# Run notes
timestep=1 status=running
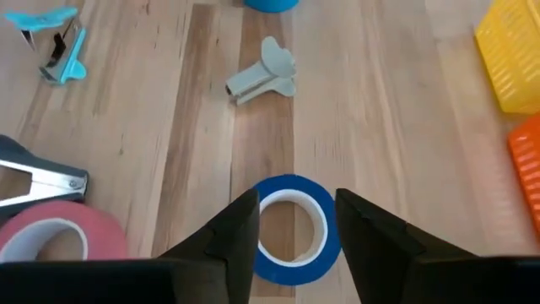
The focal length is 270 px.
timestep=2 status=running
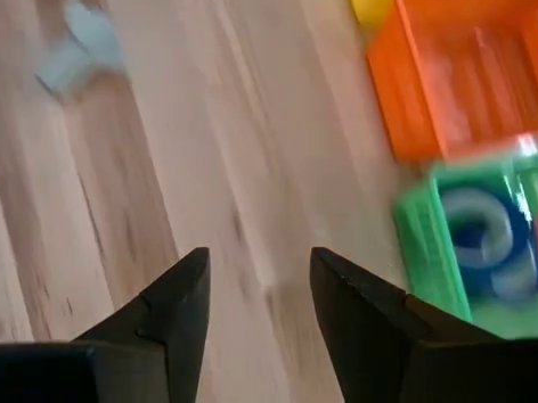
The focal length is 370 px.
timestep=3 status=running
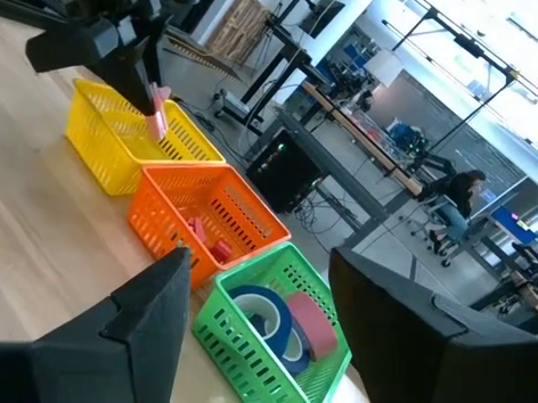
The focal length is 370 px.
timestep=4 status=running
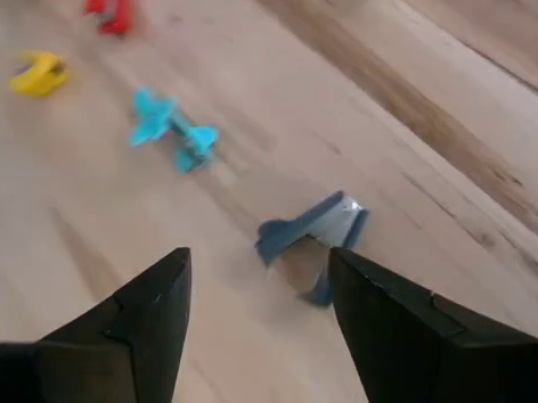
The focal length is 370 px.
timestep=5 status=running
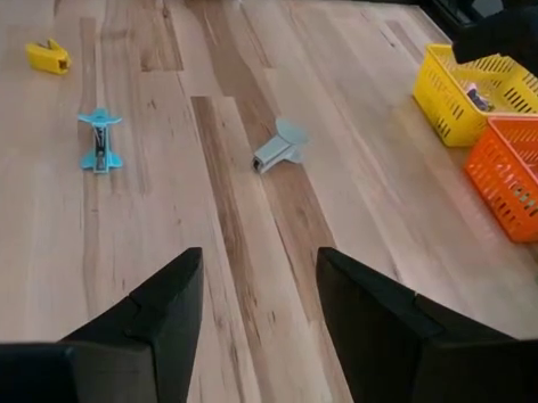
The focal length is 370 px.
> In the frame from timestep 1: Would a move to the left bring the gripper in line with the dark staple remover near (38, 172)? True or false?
True
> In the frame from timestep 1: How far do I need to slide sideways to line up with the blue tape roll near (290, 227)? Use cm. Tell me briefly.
Probably 0.1 cm to the left.
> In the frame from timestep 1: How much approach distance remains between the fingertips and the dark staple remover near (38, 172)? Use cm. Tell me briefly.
Roughly 4.8 cm ahead of the tips.
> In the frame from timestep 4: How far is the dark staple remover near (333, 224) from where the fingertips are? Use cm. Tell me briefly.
8.5 cm from the fingertips.
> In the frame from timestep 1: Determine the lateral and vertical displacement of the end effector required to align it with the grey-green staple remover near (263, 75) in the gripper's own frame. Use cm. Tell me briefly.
About 2.0 cm to the left and 3.9 cm up.
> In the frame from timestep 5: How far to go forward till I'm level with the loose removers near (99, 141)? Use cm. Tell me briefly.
18.0 cm or so.
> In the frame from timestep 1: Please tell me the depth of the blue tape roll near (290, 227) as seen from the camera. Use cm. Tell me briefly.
The blue tape roll near (290, 227) sits about 17.8 cm away.
